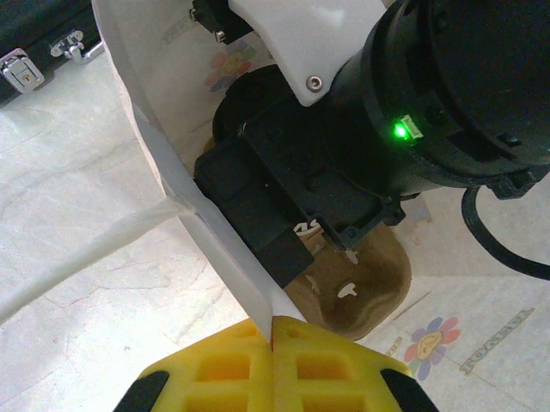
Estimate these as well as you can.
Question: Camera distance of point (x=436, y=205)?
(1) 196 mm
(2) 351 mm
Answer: 2

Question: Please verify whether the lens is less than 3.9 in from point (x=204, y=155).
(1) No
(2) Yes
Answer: 1

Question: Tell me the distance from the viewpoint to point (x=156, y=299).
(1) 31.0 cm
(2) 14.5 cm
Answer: 1

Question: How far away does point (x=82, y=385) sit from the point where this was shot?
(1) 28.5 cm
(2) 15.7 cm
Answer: 1

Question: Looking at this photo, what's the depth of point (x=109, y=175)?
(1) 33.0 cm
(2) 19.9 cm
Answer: 1

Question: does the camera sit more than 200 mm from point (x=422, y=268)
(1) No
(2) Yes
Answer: 2

